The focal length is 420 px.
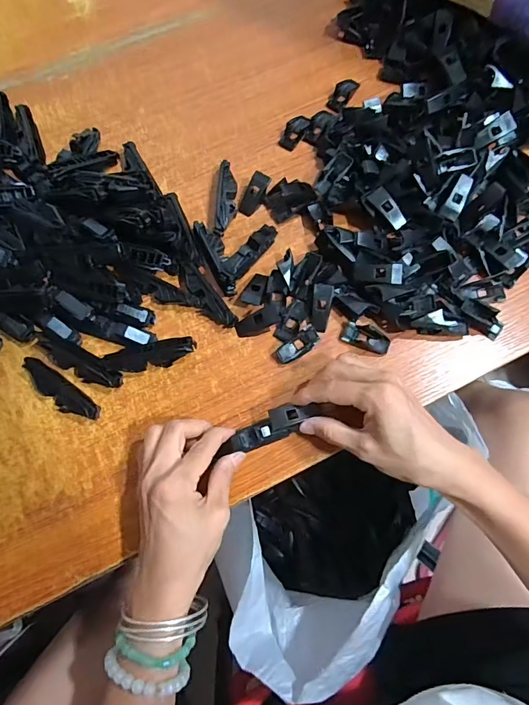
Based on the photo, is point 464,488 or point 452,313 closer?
point 464,488

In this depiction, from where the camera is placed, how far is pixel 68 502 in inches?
13.29

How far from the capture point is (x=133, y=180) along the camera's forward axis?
0.384 m

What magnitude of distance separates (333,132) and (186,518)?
1.206ft

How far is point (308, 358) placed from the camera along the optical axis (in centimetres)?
37.1

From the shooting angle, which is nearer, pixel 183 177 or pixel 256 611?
pixel 183 177

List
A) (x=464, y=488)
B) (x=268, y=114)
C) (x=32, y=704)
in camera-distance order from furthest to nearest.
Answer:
(x=268, y=114)
(x=32, y=704)
(x=464, y=488)

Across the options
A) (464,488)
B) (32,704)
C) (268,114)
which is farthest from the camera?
(268,114)

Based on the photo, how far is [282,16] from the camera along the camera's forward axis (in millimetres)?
483

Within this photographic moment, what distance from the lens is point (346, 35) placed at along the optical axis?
467 millimetres

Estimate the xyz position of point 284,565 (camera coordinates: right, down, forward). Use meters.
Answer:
(0.032, 0.342, 0.673)

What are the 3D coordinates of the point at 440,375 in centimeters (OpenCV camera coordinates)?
(15.4, 2.0, 36.6)

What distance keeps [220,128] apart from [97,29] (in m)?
0.197

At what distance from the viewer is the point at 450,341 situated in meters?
0.370

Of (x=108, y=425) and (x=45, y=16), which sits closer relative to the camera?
(x=108, y=425)

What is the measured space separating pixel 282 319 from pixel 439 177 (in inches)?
7.50

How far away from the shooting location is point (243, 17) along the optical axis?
1.583 feet

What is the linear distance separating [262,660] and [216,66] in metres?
0.635

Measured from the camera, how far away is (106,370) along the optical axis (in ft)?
1.152

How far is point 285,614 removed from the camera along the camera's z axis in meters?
0.491

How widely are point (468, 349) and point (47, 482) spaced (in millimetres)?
374

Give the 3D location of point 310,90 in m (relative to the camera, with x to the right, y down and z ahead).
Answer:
(0.049, -0.282, 0.452)

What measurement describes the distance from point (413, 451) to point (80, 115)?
0.464 meters
